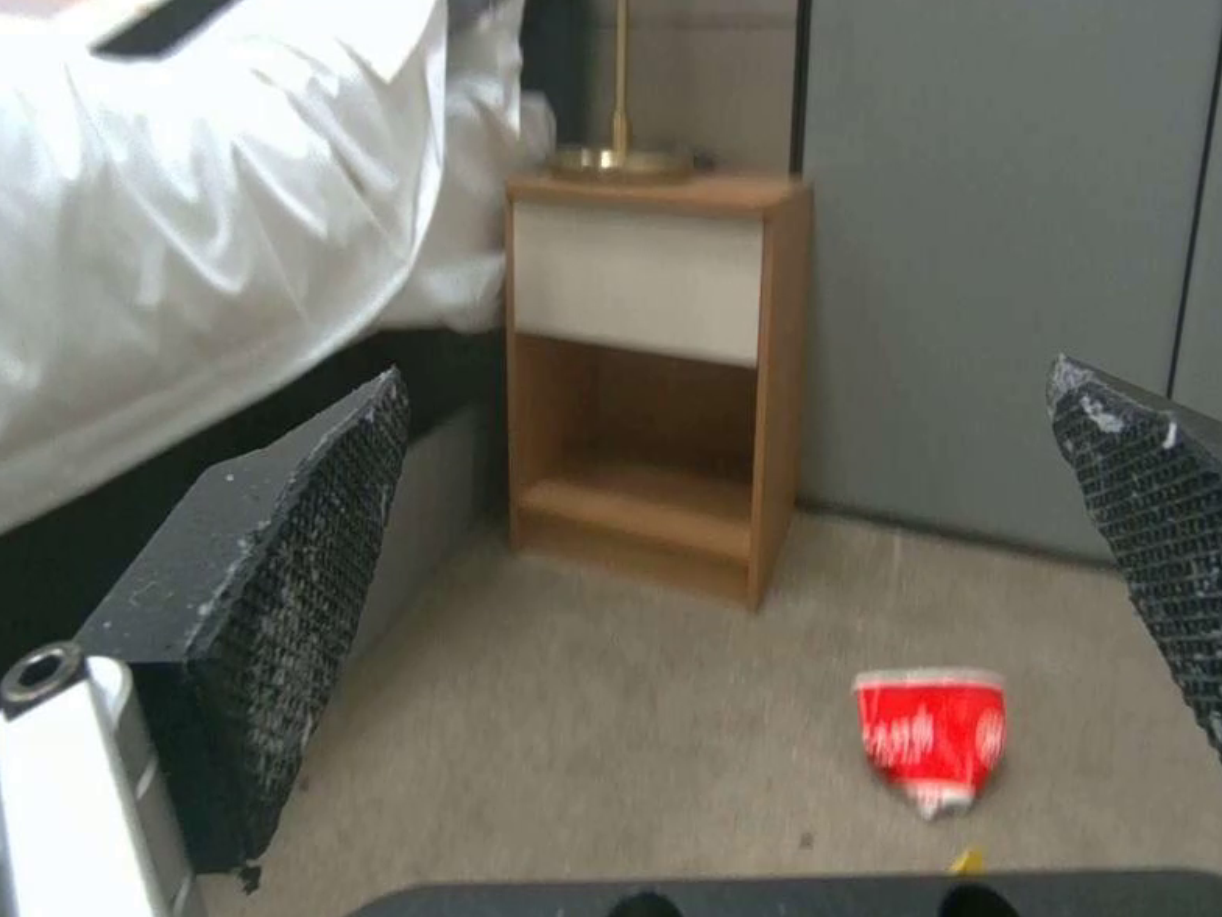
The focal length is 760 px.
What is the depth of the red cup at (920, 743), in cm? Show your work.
Physical span ≈ 15.4 cm
Opposite edges: (864, 747), (1006, 738)
Span in pixels = √((1006 − 864)² + (747 − 738)²) = 142 px
Depth = focal length × physical span ÷ span in pixels = 760 × 15.4 ÷ 142 = 82.4 cm
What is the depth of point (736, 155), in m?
1.180
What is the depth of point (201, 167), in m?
0.619
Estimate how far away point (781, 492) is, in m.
1.145
